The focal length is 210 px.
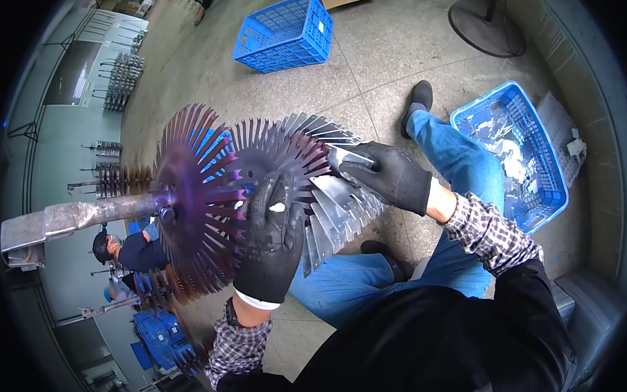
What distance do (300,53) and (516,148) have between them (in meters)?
0.998

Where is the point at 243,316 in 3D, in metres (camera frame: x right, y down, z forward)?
(-0.100, 0.167, 0.251)

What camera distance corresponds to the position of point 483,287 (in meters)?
0.372

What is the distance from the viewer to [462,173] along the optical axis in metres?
0.408

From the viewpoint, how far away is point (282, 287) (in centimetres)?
25.8

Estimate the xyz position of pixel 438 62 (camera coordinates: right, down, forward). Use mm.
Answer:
(529, -586, 664)

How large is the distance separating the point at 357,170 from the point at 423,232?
2.207 ft

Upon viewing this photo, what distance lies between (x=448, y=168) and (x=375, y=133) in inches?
17.75

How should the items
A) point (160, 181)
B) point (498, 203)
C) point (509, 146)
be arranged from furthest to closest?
1. point (509, 146)
2. point (498, 203)
3. point (160, 181)

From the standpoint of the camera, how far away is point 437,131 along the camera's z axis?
54.7cm

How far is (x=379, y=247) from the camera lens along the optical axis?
900 mm

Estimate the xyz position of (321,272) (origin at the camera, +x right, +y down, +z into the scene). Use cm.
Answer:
(2.4, 23.6, 63.0)

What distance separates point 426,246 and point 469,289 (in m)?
0.433

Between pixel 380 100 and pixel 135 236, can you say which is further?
pixel 135 236

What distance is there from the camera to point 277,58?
0.896 m

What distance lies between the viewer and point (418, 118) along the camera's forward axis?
64.5 cm

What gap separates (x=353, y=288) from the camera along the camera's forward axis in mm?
599

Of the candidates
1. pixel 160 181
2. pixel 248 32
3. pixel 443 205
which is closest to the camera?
pixel 160 181

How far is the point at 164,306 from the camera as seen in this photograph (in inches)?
28.07

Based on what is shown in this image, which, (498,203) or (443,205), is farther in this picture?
(498,203)

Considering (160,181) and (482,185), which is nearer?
(160,181)

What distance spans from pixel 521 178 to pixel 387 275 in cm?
65.2

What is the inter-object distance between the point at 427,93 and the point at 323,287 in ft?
2.671
